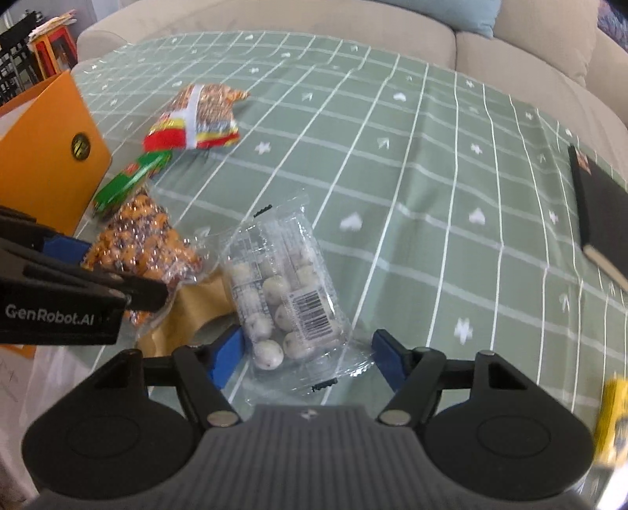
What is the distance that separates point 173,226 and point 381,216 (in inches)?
5.94

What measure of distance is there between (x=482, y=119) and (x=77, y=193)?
440 mm

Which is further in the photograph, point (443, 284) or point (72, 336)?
point (443, 284)

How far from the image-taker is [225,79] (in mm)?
307

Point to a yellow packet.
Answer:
[612, 420]

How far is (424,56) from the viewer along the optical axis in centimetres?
37.6

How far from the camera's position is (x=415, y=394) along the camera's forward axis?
6.5 centimetres

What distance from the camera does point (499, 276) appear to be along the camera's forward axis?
7.11 inches

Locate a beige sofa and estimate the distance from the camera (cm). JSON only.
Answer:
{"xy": [314, 23], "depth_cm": 41.6}

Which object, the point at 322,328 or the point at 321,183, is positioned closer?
the point at 322,328

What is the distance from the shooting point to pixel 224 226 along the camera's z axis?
0.198 m

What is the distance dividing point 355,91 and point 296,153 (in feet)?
0.437

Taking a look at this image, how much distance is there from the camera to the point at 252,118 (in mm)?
260

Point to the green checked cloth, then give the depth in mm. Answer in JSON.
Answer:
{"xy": [431, 195], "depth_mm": 212}

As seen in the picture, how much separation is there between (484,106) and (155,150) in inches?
15.36

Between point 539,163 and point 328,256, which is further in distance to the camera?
point 539,163

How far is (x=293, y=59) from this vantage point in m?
0.336

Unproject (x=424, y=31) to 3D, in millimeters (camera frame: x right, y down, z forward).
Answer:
(240, -486, 434)

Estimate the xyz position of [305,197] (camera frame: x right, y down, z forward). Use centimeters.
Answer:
(-0.4, -4.8, 21.0)

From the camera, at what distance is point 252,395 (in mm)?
147
